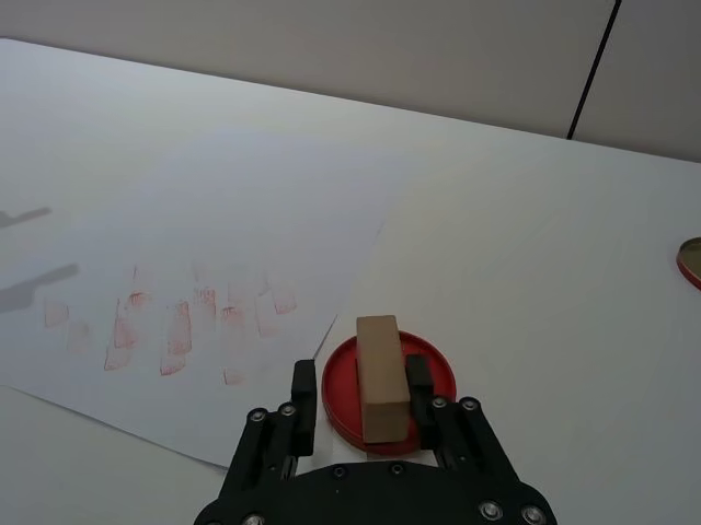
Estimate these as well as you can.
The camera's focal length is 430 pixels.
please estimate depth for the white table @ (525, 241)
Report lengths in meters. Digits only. 0.314
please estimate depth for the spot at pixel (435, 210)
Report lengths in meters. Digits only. 0.340
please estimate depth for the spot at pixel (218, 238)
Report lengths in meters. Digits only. 0.308
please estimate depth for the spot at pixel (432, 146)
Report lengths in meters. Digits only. 0.412
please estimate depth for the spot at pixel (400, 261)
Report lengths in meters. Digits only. 0.296
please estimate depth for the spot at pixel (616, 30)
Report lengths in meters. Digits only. 0.358
